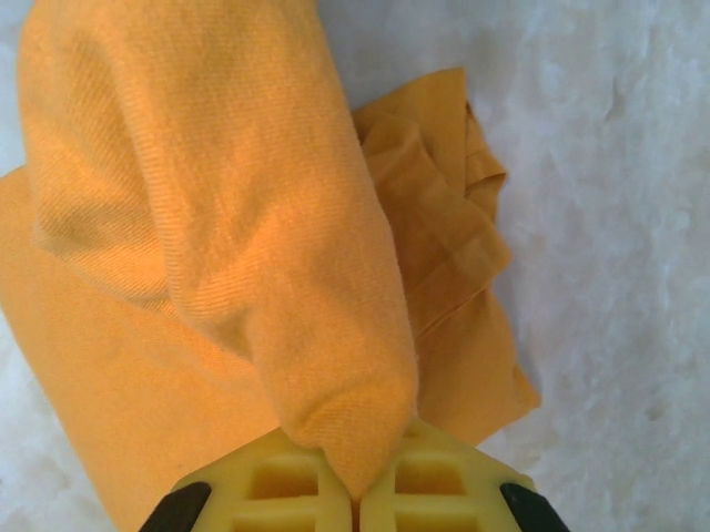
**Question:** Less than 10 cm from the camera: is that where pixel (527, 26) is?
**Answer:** nope

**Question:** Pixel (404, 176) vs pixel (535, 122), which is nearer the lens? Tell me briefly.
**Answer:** Of pixel (404, 176) and pixel (535, 122), the lower depth value goes to pixel (404, 176).

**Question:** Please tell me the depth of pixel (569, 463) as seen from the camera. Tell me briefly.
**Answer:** Relative to the camera, pixel (569, 463) sits at a depth of 30.1 cm.

